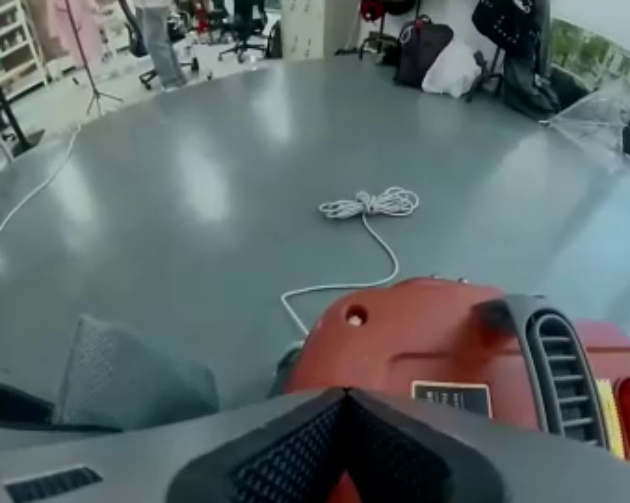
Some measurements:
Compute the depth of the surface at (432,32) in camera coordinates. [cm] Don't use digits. one hundred twenty-seven centimetres
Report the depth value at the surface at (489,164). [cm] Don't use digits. ninety-six centimetres
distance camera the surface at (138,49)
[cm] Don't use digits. two hundred twenty-six centimetres
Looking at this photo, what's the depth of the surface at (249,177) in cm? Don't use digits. eighty-nine centimetres
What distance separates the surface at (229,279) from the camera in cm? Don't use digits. sixty-four centimetres
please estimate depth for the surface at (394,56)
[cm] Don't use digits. one hundred seventy-six centimetres
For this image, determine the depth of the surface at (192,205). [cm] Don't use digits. eighty centimetres
